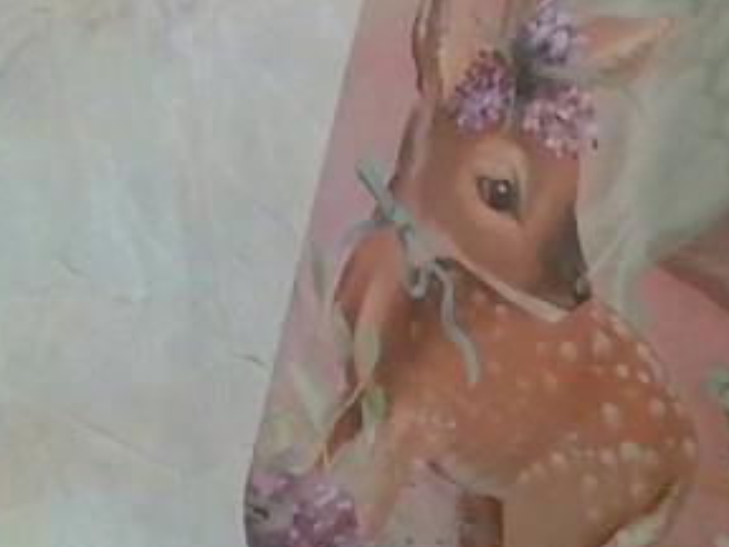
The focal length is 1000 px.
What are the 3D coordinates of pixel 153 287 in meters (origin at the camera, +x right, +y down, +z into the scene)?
(-0.065, 0.005, 0.322)

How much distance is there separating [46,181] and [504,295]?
0.296 metres

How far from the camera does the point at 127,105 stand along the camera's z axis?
326 mm

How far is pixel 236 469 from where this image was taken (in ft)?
0.961

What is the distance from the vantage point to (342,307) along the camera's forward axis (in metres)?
0.130

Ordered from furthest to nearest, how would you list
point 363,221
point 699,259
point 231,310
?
point 231,310
point 363,221
point 699,259

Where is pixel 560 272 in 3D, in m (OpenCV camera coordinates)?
(0.020, 0.000, 0.101)

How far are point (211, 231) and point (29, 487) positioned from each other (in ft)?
0.546

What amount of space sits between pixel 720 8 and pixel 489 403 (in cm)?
4.7

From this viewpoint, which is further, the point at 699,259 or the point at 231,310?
the point at 231,310

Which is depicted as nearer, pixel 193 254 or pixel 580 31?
pixel 580 31

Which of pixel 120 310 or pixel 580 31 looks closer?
pixel 580 31

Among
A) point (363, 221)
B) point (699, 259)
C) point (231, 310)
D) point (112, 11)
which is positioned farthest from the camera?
point (112, 11)

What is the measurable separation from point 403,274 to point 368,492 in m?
0.028

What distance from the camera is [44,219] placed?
37.6 centimetres

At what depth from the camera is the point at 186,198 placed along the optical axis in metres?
0.304

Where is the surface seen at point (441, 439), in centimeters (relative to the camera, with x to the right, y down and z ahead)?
(0.9, 1.9, 11.5)

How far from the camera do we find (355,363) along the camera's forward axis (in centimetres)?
12.7

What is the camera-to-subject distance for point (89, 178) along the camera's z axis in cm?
34.8

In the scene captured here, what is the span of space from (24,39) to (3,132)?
38mm

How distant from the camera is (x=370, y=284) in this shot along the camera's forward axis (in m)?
0.125

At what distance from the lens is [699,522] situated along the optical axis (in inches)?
3.47
